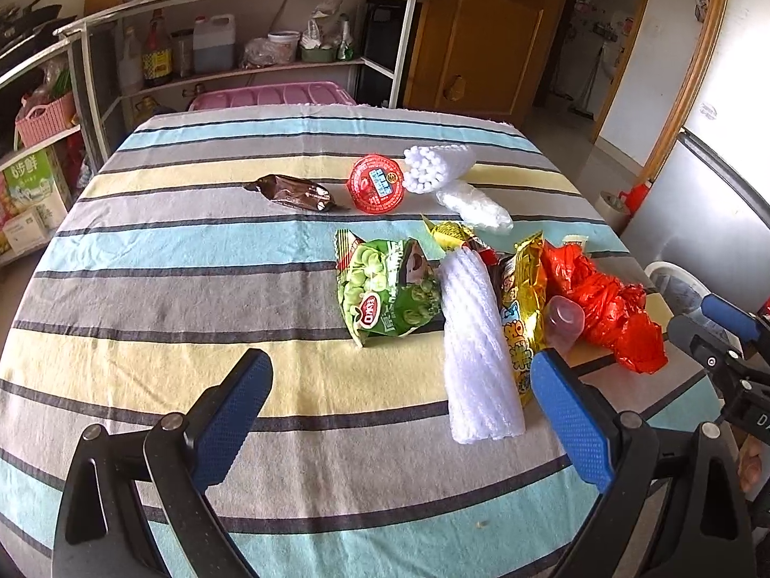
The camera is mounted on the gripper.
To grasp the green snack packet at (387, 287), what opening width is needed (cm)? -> Roughly 5.4 cm.
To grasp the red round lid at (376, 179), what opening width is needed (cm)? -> Roughly 4.4 cm.
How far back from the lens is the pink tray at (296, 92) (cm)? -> Close to 94.8 cm.
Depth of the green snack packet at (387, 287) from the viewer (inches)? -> Around 6.7 in.
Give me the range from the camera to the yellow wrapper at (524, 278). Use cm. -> I'd estimate 17.8 cm.
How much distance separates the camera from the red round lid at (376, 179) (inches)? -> Roughly 9.8 in from the viewpoint.
